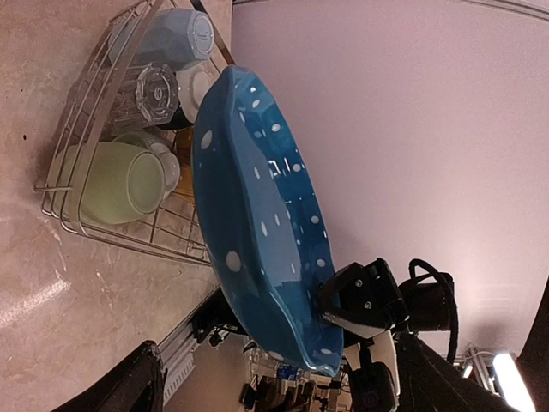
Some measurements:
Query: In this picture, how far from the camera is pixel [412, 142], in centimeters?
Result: I'd estimate 66.8 cm.
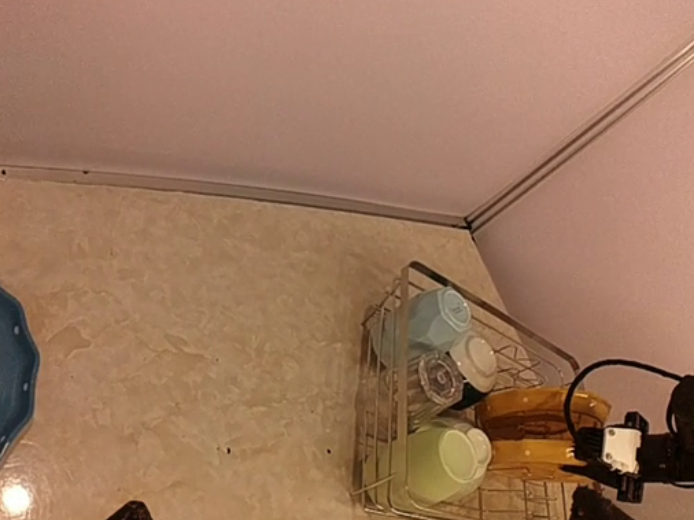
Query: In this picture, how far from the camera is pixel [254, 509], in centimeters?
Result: I'd estimate 41.8 cm.
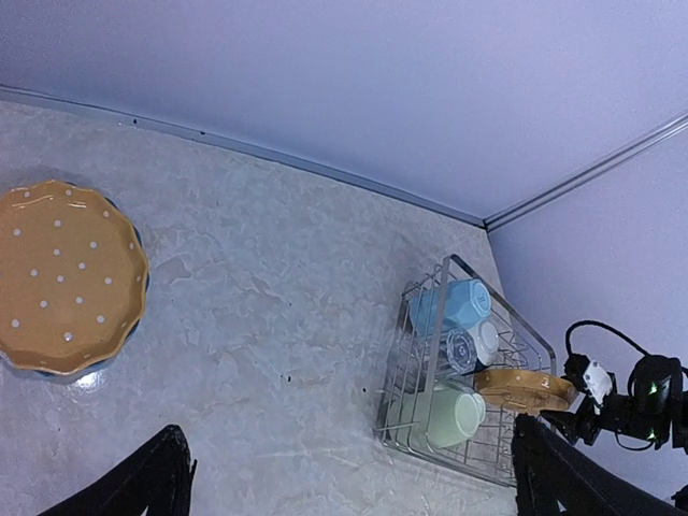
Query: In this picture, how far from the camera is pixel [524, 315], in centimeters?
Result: I'd estimate 91.3 cm.
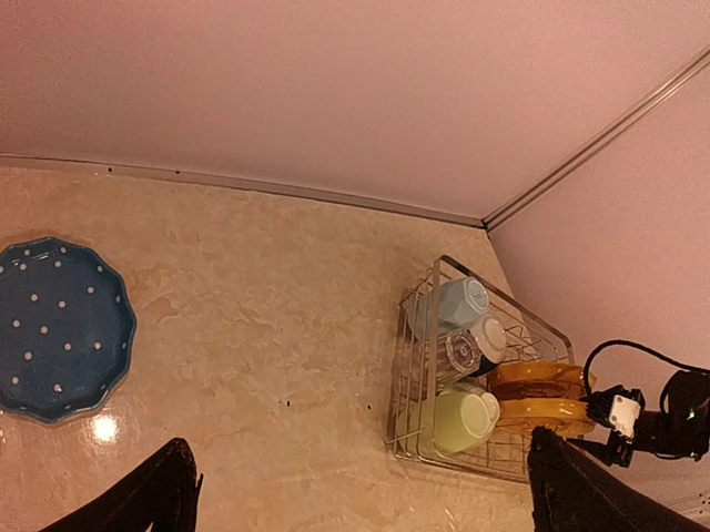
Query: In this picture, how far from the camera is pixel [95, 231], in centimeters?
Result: I'd estimate 40.2 cm.
